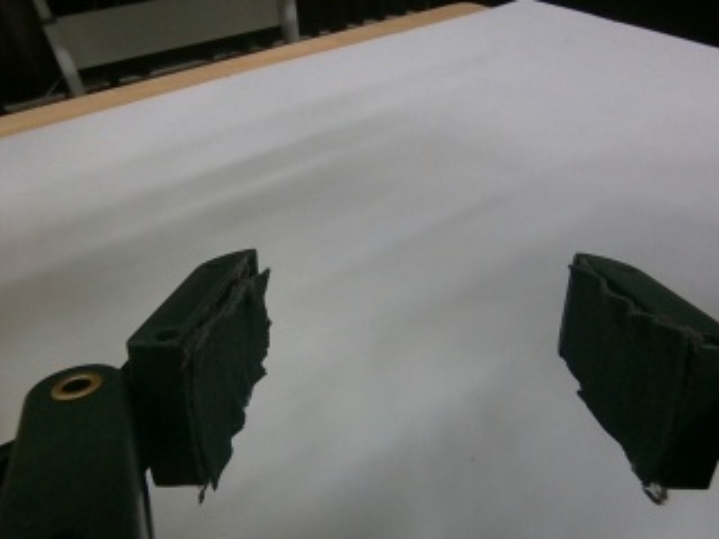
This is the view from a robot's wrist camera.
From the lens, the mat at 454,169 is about 0.317 m away.
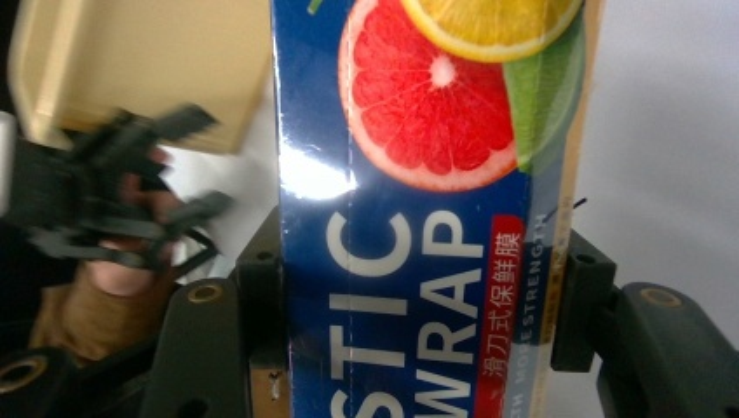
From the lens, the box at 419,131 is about 0.064 m away.
